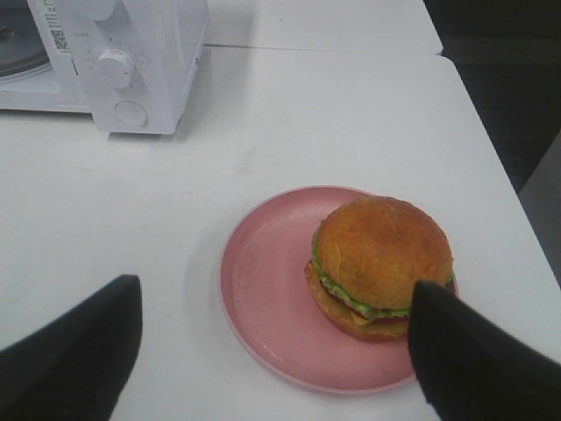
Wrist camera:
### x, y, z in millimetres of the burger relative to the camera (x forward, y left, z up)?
314, -70, -36

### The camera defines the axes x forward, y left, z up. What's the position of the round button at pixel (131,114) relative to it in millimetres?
506, 171, 92

